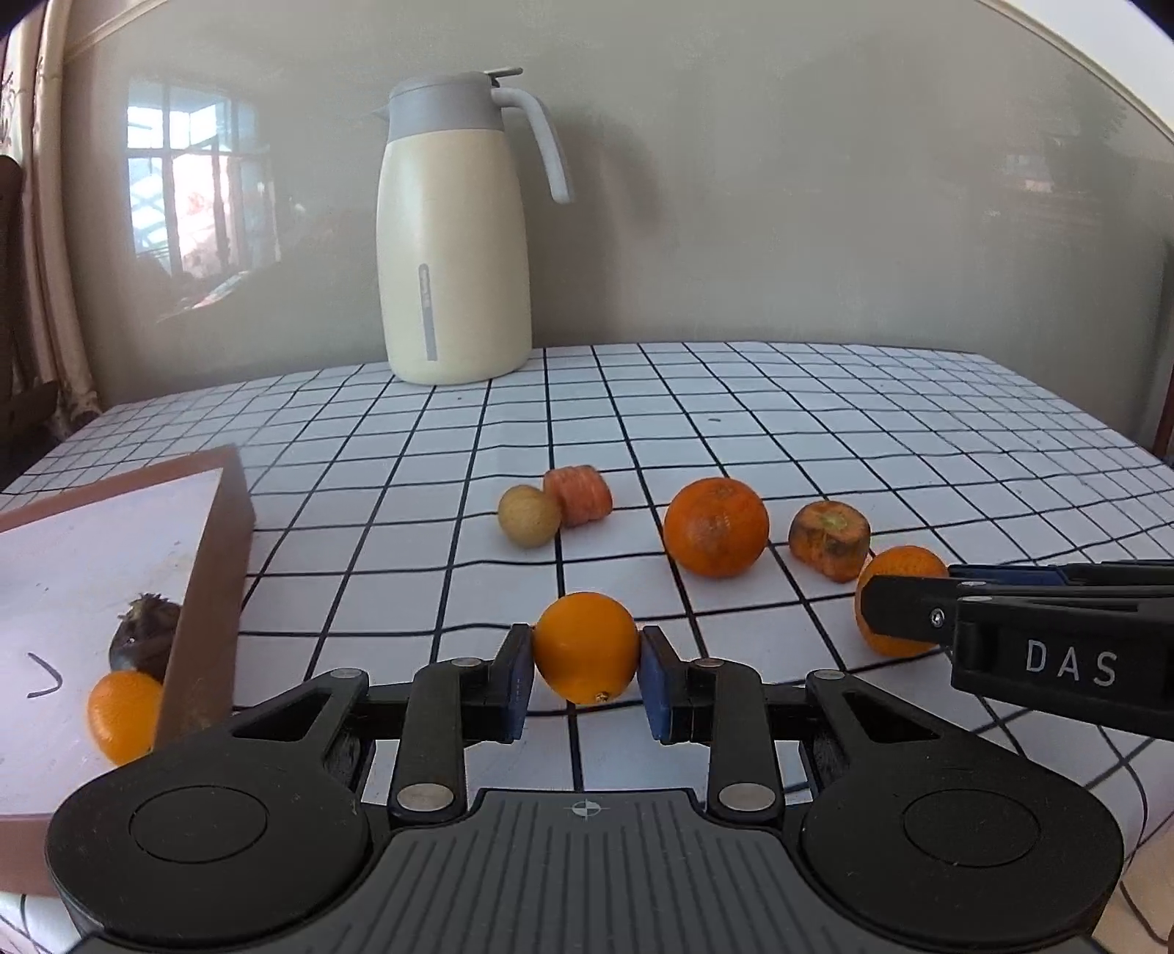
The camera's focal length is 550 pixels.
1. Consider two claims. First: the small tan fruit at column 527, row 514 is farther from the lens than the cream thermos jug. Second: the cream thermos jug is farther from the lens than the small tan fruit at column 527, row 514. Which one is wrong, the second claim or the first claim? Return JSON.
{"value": "the first claim"}
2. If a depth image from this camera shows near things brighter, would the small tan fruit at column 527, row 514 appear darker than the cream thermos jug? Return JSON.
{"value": "no"}
